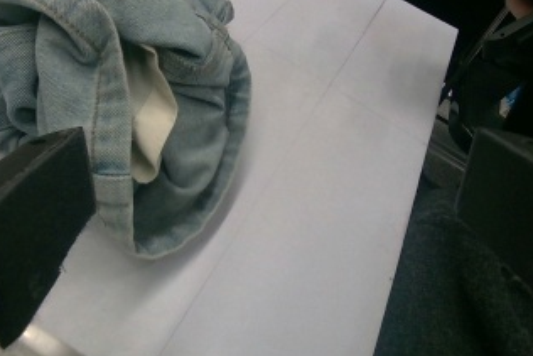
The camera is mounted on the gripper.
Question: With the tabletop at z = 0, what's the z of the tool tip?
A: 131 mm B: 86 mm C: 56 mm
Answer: A

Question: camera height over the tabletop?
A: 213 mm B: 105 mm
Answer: A

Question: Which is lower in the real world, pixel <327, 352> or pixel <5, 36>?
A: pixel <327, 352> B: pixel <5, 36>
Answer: A

